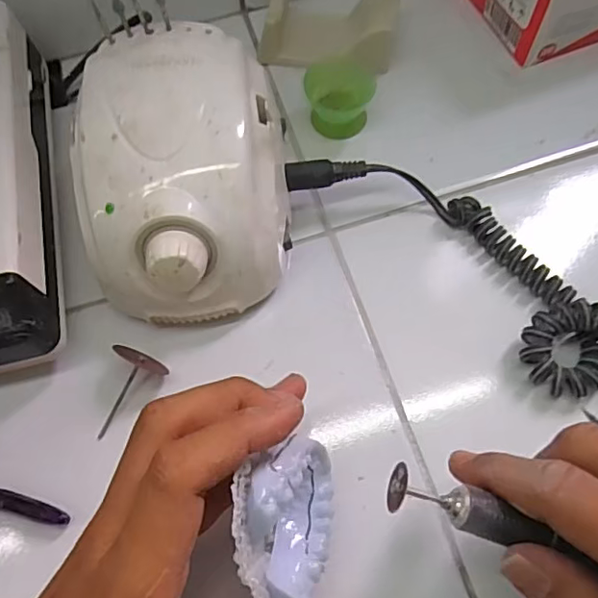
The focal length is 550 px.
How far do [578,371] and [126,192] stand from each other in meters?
0.236

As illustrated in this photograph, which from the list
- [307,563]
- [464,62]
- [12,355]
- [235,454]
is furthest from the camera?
[464,62]

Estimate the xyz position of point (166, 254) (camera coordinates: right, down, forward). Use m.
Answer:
(-0.059, -0.020, 0.247)

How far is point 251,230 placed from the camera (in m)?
0.271

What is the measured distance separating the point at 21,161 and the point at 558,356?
0.989 feet

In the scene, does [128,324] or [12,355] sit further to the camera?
[128,324]

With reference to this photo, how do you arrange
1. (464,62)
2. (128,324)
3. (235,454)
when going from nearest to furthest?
(235,454) → (128,324) → (464,62)

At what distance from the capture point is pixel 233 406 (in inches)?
8.17

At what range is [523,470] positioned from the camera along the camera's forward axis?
198 millimetres

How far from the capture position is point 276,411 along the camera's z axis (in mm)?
196

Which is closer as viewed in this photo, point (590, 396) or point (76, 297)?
point (590, 396)

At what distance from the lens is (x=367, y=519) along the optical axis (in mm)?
264

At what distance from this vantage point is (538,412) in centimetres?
27.9

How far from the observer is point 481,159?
0.341m

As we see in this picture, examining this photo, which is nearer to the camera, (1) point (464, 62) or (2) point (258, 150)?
(2) point (258, 150)

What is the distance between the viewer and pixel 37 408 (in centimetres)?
29.7

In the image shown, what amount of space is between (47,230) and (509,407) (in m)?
0.259

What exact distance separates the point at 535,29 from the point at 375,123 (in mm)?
112

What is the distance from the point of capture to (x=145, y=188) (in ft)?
0.838

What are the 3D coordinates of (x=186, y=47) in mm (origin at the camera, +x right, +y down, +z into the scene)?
(-57, -127, 278)

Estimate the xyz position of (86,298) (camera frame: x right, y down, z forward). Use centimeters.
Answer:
(-12.2, 0.0, 31.4)

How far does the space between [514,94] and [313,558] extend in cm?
30.4

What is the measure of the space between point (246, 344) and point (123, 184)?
0.343 ft
